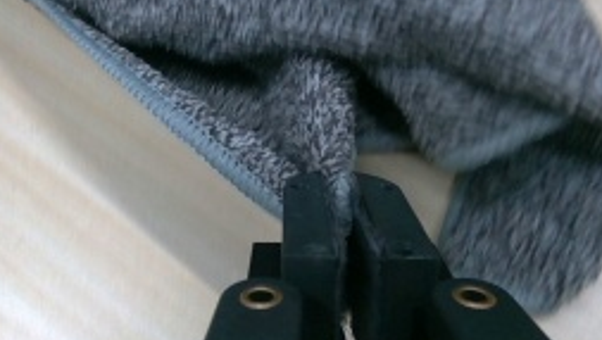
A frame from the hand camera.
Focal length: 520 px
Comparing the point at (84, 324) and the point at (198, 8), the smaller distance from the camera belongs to the point at (84, 324).
